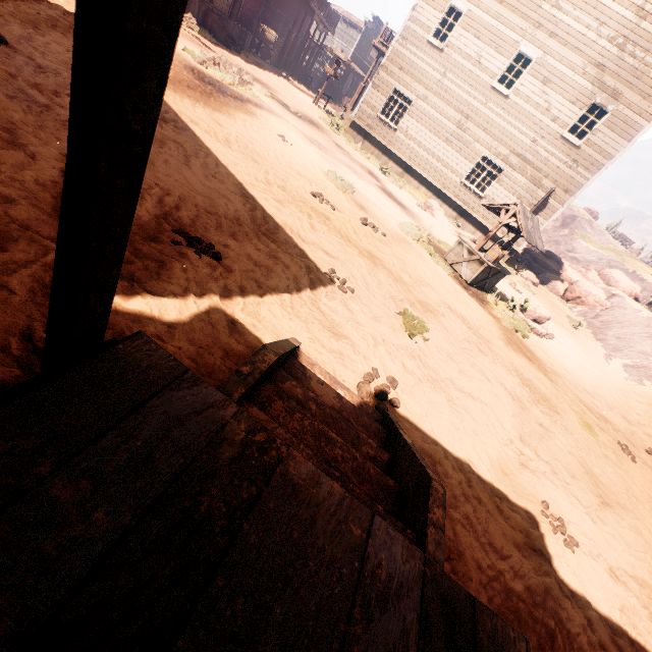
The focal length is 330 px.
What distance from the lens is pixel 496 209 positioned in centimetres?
920

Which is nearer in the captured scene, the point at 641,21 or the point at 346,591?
the point at 346,591

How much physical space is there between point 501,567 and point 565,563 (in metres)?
1.03

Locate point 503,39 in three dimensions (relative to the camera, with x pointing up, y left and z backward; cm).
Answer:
(1306, -810, -1485)

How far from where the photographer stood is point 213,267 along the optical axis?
3387 millimetres

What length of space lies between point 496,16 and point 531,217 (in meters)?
12.4

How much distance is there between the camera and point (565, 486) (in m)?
4.22

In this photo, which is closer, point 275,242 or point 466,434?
point 466,434

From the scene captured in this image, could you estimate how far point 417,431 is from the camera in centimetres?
336

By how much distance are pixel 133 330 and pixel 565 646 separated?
13.1 ft

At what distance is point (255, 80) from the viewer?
588 inches

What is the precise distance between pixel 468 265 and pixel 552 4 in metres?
13.7

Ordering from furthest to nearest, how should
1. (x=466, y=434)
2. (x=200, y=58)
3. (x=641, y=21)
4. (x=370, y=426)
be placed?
(x=641, y=21), (x=200, y=58), (x=466, y=434), (x=370, y=426)

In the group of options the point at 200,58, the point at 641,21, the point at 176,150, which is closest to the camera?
the point at 176,150

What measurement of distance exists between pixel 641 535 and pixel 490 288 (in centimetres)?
718

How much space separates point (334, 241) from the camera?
5836 millimetres

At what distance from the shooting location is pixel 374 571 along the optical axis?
3.73 feet

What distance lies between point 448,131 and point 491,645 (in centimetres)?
2013

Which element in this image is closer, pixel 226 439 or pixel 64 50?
pixel 226 439

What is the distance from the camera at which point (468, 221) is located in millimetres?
17781

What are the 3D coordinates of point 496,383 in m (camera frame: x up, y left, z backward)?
(-0.95, -2.81, -5.36)

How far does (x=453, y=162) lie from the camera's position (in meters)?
17.2

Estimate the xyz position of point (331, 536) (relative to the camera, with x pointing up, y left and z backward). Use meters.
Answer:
(-0.74, -0.02, -1.14)
